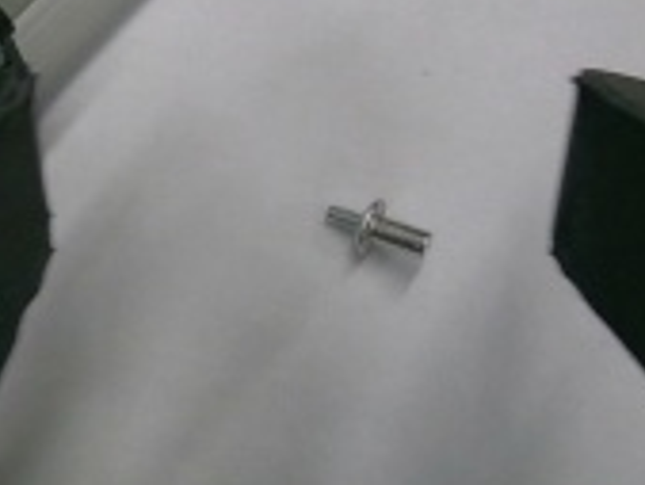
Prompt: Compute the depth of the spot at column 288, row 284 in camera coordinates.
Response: 13 cm

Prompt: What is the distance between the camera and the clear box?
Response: No clear box in view, so I can't say.

